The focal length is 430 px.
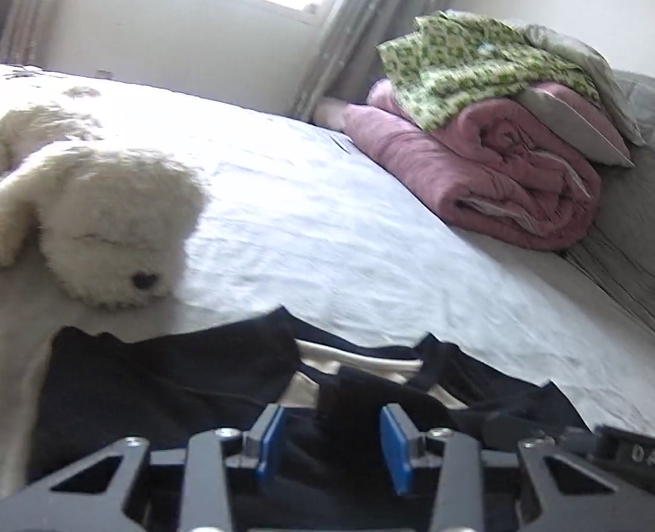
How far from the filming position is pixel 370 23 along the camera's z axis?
79.26 inches

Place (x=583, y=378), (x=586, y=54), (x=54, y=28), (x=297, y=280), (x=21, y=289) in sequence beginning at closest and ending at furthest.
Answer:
(x=21, y=289)
(x=297, y=280)
(x=583, y=378)
(x=586, y=54)
(x=54, y=28)

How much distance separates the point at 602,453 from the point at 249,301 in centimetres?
25.8

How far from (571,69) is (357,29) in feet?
4.720

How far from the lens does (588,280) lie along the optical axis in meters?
0.930

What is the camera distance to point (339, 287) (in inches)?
15.83

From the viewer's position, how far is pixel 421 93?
3.042ft

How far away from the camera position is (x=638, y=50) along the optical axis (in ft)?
3.394

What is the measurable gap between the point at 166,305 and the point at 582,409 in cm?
42.0

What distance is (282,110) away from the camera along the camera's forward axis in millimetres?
2187

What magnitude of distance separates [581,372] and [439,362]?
0.286 m

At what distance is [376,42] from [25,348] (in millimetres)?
2289

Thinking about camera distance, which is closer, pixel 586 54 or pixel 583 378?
pixel 583 378

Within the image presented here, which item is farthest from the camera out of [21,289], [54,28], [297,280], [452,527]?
[54,28]

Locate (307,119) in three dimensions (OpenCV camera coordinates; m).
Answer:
(-0.103, -0.749, 2.112)

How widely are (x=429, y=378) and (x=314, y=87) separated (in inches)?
80.57

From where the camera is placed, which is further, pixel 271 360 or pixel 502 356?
pixel 502 356

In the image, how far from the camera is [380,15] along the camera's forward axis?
6.554 ft

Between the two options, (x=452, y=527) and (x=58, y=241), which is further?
(x=58, y=241)

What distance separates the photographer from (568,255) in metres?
1.022

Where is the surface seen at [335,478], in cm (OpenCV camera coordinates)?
(0.4, 10.0, 18.6)

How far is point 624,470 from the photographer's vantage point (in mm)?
141

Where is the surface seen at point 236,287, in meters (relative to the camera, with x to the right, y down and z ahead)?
(-0.071, 0.016, 0.332)
